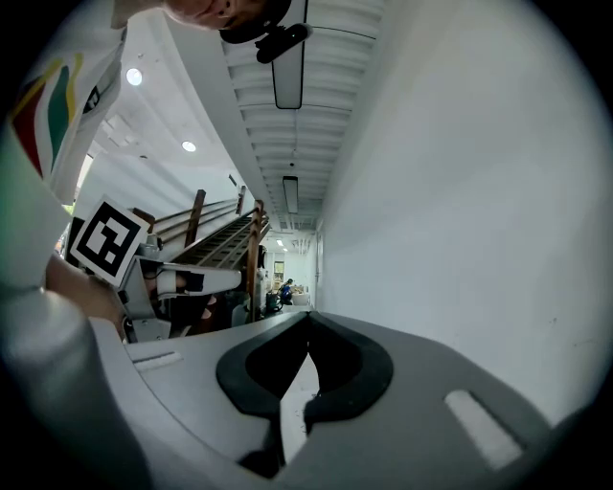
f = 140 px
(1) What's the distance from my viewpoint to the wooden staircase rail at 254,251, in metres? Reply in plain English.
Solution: The camera depth at the wooden staircase rail at 254,251 is 2.47m.
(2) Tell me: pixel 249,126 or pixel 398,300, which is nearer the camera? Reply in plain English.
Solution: Of pixel 249,126 and pixel 398,300, the one in front from the camera's view is pixel 398,300.
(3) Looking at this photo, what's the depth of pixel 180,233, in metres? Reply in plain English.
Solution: The camera sees pixel 180,233 at a depth of 2.27m.
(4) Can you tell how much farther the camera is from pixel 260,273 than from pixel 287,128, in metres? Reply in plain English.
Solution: Relative to the camera, pixel 260,273 is deeper than pixel 287,128 by 1.56m.
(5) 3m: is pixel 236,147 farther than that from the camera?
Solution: No
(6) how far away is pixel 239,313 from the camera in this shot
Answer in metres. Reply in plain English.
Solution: The camera is separated from pixel 239,313 by 1.72m.
